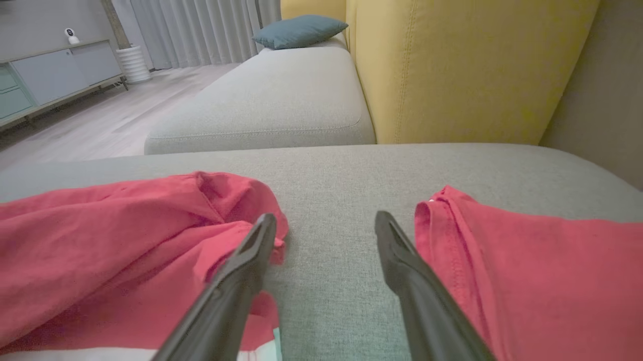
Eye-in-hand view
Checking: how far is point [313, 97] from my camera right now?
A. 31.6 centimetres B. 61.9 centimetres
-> B
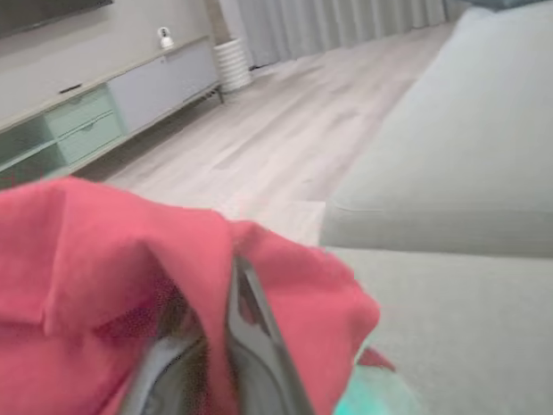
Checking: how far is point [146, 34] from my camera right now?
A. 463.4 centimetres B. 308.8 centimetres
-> B
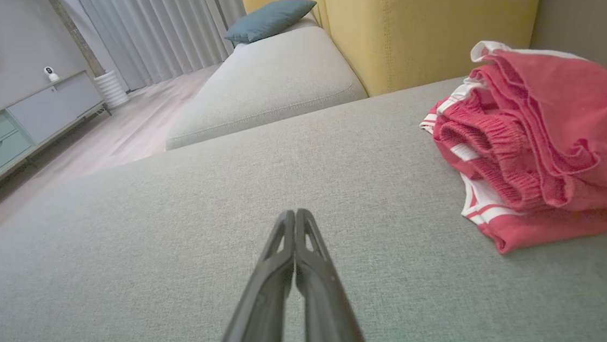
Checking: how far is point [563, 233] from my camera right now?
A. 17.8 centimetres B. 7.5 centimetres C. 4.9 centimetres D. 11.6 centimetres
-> A
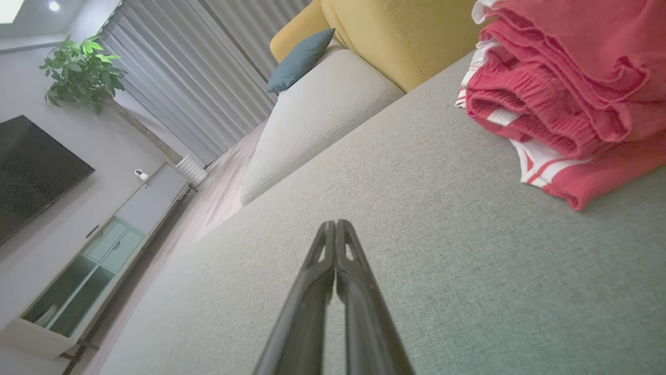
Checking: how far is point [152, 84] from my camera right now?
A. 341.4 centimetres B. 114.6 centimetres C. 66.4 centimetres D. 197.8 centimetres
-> A
